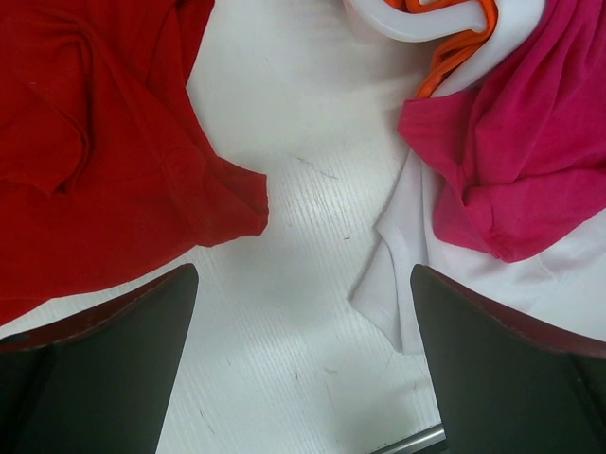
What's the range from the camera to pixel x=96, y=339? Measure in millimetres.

79mm

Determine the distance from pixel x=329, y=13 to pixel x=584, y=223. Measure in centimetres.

28cm

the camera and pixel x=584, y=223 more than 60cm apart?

no

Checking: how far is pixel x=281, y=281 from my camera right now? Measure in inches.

12in

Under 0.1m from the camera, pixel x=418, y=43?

no

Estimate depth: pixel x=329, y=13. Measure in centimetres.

29cm

